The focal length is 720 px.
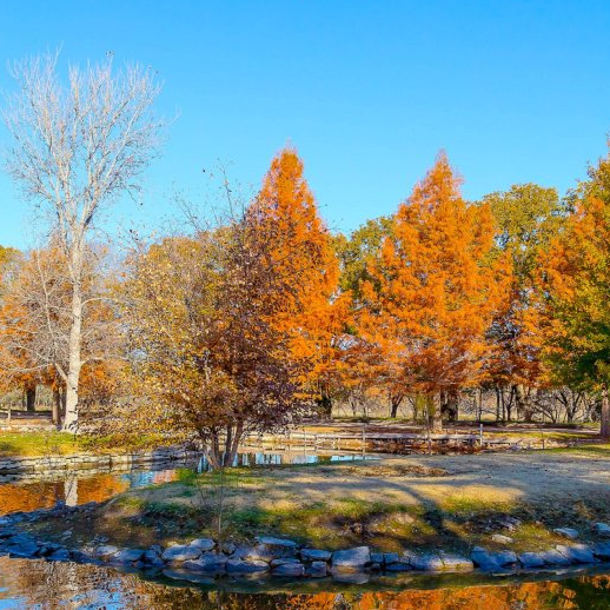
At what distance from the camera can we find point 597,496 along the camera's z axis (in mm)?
17357

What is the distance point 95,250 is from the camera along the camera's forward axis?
136ft

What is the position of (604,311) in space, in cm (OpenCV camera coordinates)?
(1154, 25, 2715)

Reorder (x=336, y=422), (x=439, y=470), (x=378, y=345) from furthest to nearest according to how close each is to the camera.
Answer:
(x=336, y=422), (x=378, y=345), (x=439, y=470)

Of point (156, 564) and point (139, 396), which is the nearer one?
point (156, 564)

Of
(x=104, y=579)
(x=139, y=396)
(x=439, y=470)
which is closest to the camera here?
(x=104, y=579)

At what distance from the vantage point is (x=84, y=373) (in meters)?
41.6

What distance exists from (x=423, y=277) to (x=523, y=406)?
90.2 ft

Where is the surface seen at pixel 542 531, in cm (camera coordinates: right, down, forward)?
(518, 495, 1546)

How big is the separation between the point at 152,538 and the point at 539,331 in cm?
2858

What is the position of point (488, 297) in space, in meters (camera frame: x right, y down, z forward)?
(9.56, -0.40, 37.09)

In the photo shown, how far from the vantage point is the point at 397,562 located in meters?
13.9

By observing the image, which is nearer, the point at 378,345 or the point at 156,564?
the point at 156,564

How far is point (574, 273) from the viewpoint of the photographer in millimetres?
36676

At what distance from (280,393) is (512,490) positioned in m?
6.31

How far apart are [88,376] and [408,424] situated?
74.1ft

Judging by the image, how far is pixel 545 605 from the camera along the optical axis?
11.7 meters

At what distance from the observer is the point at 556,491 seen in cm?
1745

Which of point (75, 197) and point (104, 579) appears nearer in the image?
point (104, 579)

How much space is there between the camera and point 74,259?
3597 cm

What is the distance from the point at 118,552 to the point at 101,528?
1.57 metres

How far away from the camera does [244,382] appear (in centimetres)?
1564

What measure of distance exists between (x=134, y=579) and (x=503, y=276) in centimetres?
3016
